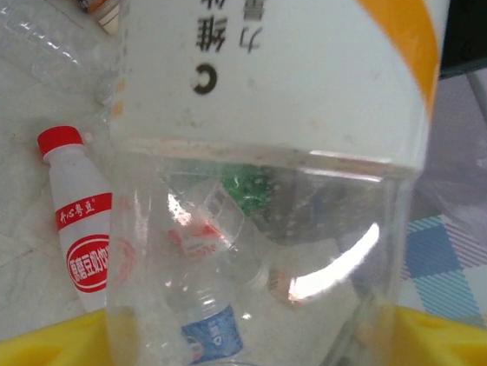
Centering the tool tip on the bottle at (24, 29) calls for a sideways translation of 19.2 cm to the left.
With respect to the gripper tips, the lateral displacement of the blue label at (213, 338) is 0.9 cm to the left.
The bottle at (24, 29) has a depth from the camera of 28.5 cm.
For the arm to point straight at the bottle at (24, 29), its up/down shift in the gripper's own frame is 7.4 cm up.
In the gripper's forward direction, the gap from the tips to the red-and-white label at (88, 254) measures 11.9 cm.
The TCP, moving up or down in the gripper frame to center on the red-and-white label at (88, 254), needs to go 6.1 cm down.
